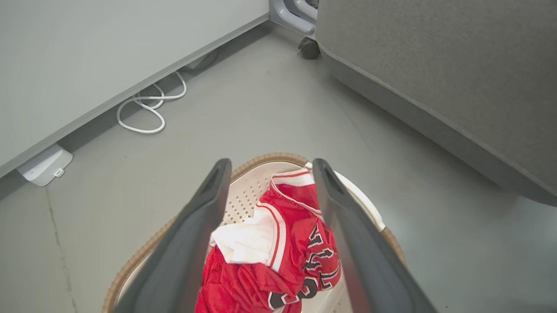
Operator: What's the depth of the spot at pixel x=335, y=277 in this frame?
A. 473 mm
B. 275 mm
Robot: B
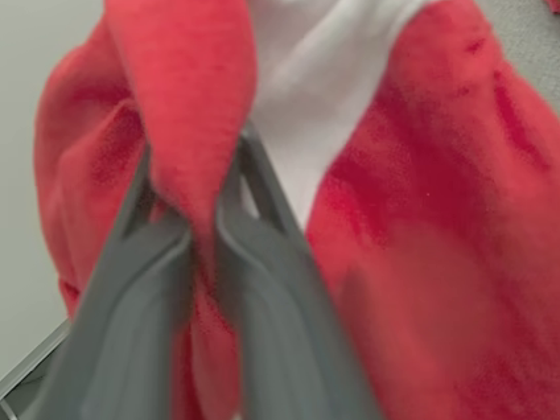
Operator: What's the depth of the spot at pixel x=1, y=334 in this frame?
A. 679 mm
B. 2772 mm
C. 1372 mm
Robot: A
